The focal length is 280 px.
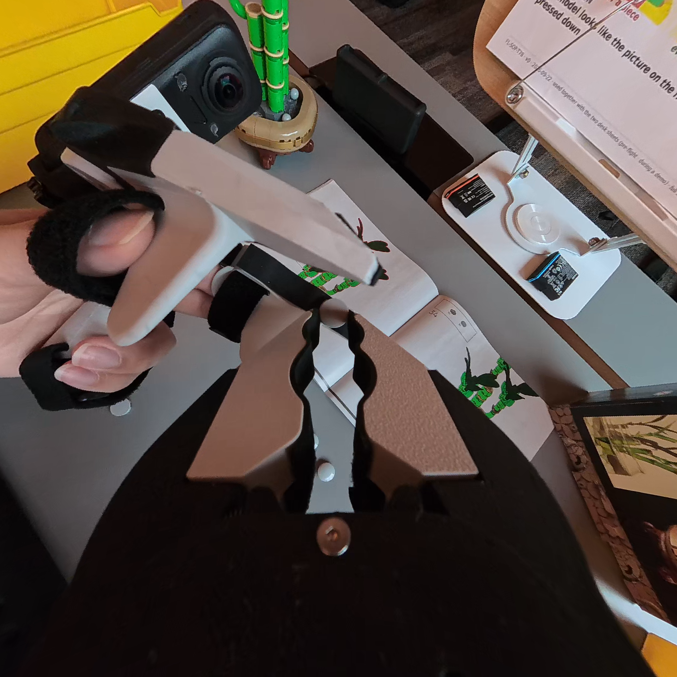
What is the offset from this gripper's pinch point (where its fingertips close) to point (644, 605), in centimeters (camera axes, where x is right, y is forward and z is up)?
(28.1, 10.6, -25.8)

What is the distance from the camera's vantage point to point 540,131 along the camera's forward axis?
9.10 inches

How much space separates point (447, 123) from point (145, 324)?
50.5 cm

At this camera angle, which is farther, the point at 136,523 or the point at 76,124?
the point at 76,124

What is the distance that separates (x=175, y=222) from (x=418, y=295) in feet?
0.905

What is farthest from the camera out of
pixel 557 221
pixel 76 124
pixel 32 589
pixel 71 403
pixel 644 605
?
pixel 557 221

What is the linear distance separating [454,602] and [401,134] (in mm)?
438

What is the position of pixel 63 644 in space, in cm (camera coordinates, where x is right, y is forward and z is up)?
(-4.0, 4.2, -4.5)

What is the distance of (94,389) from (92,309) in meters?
0.034

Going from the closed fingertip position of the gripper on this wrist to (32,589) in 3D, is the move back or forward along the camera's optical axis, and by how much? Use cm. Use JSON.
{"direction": "forward", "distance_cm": 4.7}

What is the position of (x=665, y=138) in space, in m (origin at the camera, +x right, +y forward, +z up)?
(0.232, 0.201, 0.142)

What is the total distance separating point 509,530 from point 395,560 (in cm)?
2.4

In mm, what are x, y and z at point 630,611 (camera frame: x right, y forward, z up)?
(275, 267, -257)

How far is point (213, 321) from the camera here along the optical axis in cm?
14.5

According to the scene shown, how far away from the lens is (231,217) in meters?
0.070

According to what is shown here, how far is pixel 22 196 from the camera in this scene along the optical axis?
295 mm

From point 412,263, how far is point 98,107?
0.972ft

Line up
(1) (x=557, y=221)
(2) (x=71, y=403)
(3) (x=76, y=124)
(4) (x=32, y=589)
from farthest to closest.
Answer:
(1) (x=557, y=221) → (4) (x=32, y=589) → (2) (x=71, y=403) → (3) (x=76, y=124)

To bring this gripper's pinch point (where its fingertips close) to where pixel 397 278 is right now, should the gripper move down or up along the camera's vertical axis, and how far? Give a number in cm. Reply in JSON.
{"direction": "up", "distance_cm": 5.5}

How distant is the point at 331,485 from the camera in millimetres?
262

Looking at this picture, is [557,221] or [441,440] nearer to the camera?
[441,440]

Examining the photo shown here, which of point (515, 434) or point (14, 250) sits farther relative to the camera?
point (515, 434)

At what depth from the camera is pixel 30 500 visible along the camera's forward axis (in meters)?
0.226

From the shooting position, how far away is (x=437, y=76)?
152.3cm

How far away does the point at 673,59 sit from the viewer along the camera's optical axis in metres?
0.187

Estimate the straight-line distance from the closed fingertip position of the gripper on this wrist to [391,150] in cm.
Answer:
34.6

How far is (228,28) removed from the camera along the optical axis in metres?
0.131
